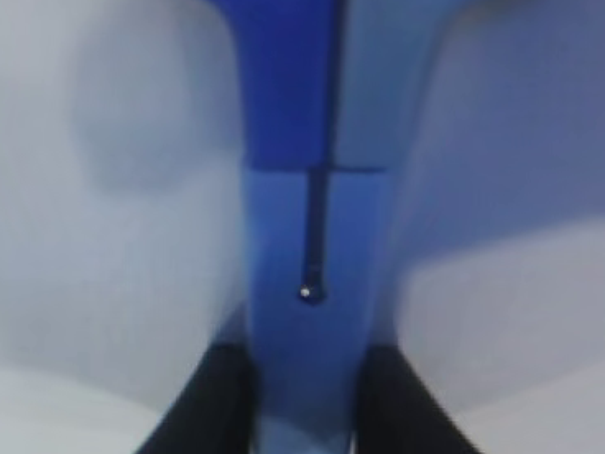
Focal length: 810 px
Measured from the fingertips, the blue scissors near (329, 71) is 5.5cm away.
